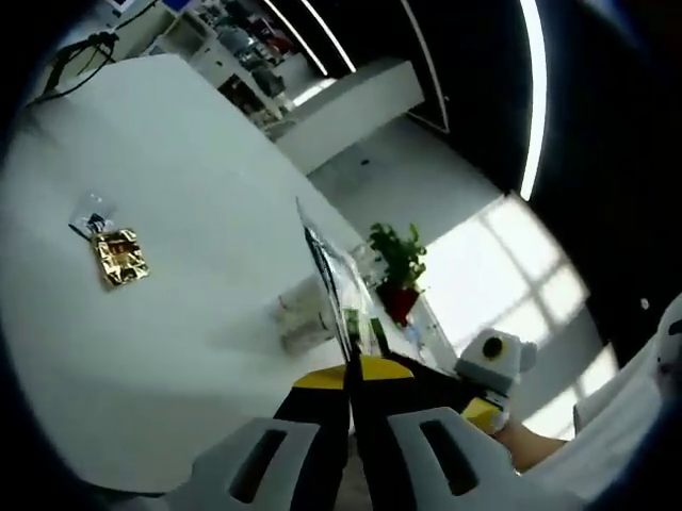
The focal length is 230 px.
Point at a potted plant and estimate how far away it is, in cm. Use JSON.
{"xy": [401, 254], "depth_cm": 107.4}
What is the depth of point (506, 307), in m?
1.984
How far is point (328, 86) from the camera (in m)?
2.557
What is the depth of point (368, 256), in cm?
32.0
